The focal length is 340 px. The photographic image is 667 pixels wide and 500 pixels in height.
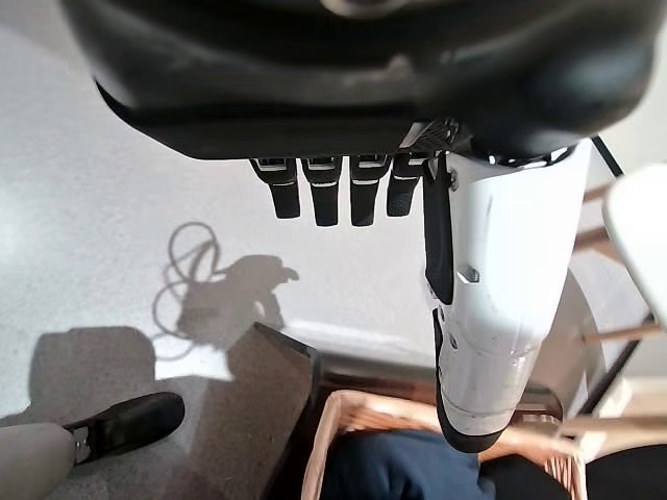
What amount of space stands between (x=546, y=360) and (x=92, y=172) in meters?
1.025

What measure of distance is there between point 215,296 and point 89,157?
31.2 cm

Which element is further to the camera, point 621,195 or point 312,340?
point 312,340

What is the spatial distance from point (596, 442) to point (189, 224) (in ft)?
2.765

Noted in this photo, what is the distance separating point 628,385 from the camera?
788 millimetres

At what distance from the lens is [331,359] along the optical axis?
10.25 inches

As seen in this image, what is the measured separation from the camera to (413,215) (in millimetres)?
815

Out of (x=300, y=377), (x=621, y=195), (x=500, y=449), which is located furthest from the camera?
(x=300, y=377)

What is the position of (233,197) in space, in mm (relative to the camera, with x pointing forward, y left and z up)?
(641, 206, 91)

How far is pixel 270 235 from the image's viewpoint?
0.646 meters

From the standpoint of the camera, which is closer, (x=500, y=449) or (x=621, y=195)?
(x=500, y=449)

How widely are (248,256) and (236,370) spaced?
0.194 m

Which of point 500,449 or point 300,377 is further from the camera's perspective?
point 300,377

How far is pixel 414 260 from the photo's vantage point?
76.7cm

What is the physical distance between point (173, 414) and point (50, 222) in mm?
343

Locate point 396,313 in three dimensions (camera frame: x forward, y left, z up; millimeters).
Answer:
(700, -112, -141)

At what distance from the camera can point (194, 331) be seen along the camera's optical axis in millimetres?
539

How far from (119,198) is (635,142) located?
62.38 inches

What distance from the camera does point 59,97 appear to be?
0.576 metres

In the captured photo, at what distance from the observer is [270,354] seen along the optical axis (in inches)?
22.52

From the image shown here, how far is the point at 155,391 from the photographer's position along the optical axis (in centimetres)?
49.5

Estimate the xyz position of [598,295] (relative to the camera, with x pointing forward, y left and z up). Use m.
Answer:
(0.981, -0.746, -0.146)

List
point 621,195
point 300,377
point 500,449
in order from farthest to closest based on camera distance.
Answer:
point 300,377 > point 621,195 > point 500,449
